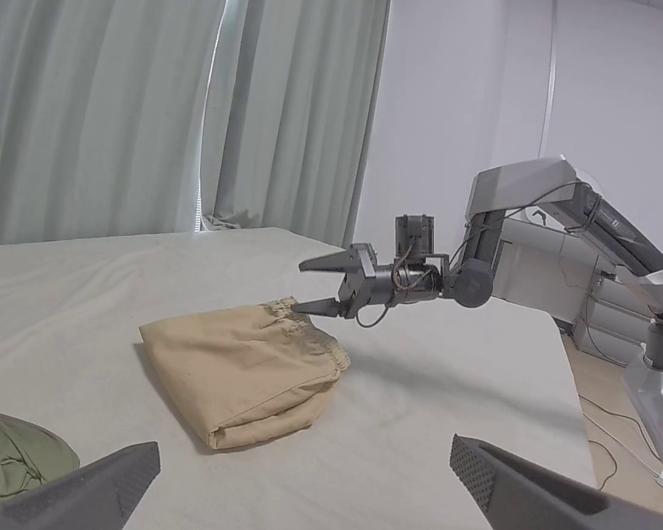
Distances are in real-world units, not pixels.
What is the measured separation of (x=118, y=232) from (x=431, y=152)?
199.3 cm

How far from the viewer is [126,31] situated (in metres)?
0.833

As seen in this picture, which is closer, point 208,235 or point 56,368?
point 56,368

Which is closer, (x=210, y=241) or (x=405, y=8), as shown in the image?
(x=210, y=241)

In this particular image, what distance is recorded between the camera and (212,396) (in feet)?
0.976

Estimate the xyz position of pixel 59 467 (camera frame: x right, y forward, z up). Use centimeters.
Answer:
(-22.9, 17.4, -17.1)

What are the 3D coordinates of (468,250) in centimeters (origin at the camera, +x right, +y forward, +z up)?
(19.1, 42.5, 2.2)

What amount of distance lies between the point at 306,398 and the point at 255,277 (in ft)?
1.751

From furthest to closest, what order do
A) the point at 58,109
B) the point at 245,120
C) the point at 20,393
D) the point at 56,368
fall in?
1. the point at 245,120
2. the point at 58,109
3. the point at 56,368
4. the point at 20,393

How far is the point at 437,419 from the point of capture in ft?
1.317

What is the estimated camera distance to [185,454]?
0.848 feet

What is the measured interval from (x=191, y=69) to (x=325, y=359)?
129.2 centimetres

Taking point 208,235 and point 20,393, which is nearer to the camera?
point 20,393

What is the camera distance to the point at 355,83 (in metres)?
2.010

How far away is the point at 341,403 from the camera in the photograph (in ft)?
1.310

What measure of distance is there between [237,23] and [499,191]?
1409 mm

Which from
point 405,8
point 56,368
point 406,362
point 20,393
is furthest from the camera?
point 405,8

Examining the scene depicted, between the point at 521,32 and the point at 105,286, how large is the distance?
133.97 inches

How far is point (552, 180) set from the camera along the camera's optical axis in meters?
0.362

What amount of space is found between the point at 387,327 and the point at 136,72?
48.02 inches

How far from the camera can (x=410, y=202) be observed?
2241 millimetres

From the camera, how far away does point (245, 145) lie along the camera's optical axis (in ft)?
4.716

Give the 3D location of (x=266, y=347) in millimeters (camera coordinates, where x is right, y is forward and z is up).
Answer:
(-83, 392, -107)
